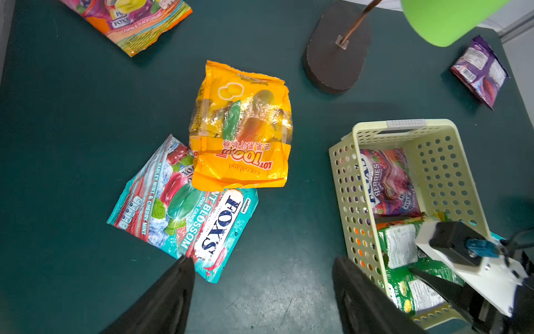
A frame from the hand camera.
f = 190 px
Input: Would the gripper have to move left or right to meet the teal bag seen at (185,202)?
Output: Left.
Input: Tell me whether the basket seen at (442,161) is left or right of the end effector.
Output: Right.
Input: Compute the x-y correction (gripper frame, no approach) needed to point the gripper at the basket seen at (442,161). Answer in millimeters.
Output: 316 millimeters to the right, 61 millimeters down.
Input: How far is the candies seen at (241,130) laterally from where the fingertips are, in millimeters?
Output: 32 millimeters to the left.
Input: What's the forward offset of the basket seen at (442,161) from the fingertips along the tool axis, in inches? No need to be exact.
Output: Approximately 9 inches.
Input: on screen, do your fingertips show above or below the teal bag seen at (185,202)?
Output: Below.
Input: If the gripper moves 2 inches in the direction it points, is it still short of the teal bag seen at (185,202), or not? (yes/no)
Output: Yes.
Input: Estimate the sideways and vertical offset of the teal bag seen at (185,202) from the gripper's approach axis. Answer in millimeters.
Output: 106 millimeters to the left, 71 millimeters down.
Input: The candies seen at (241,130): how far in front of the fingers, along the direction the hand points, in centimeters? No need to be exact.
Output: Approximately 20 centimeters.
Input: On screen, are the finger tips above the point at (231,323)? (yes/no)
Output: Yes.
